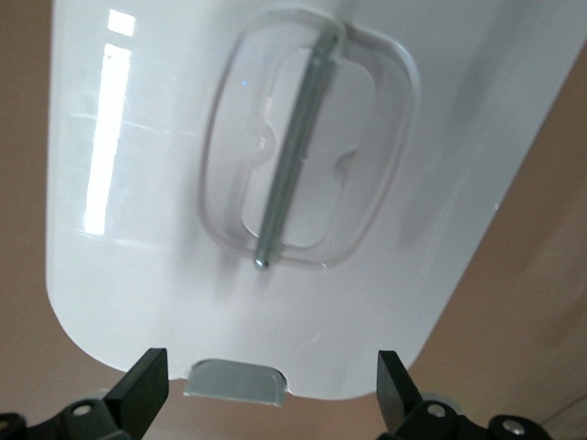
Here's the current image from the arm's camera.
distance camera the surface at (437, 289)
Give it in cm. -> 21.8
Measure the straight-line distance from the surface at (410, 60) to the surface at (314, 82). Give it in cm. -> 4.5
Going by depth from the camera, is the surface at (297, 267) the nearer one relative to the surface at (410, 60)? -> nope
Tell me the distance from the viewpoint to the surface at (4, 212). Give it in cm. -> 31.9
how far the surface at (556, 304) from the surface at (297, 267)
Give it in cm. -> 41.0
camera to the surface at (217, 36) longer than camera to the surface at (556, 304)? -> nope
The surface at (4, 212) and the surface at (437, 289): distance in cm? -> 36.9
